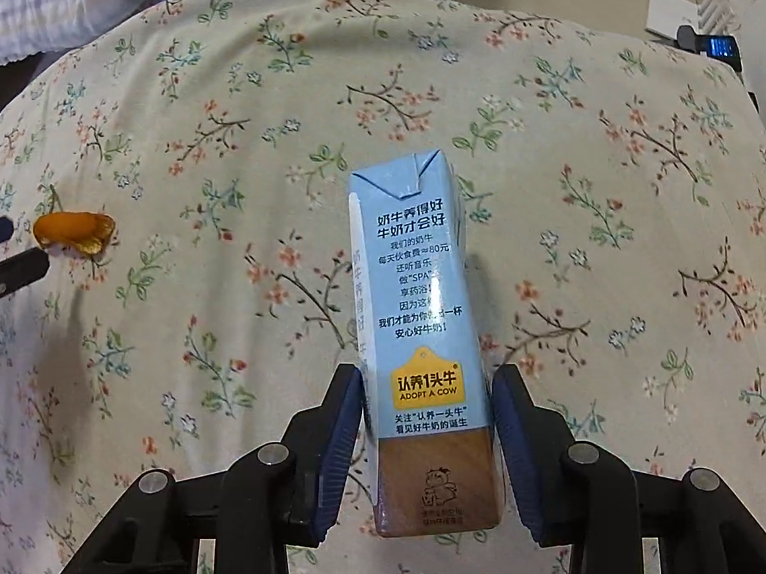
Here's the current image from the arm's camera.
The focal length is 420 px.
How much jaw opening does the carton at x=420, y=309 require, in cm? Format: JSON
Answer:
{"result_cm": 3}
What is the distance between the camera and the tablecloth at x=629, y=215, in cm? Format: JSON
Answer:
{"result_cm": 20}
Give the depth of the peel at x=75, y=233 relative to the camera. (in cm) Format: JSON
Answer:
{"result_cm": 18}
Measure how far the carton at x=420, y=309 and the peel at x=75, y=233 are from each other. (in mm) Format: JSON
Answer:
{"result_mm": 220}
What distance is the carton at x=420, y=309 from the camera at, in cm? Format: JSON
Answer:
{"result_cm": 11}
